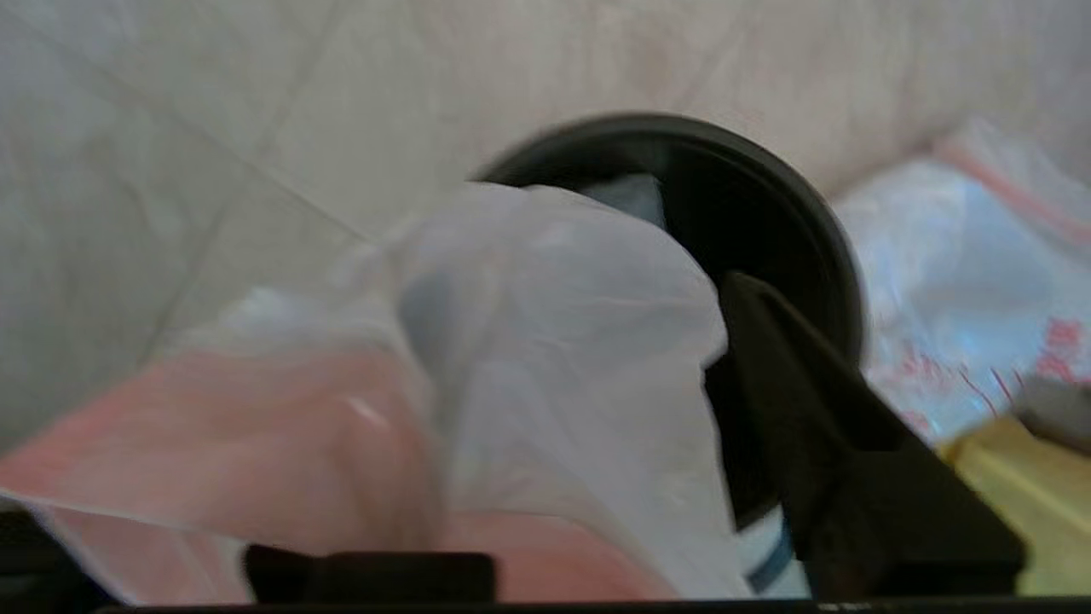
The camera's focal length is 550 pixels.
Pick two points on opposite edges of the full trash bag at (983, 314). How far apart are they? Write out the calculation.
Physical span ≈ 25.8 cm
Edge pixels: (951, 137), (1001, 412)
Span in the image = √((1001 - 951)² + (412 - 137)²) = 280 px
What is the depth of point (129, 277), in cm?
53.4
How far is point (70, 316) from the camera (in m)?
0.539
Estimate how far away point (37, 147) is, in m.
0.509
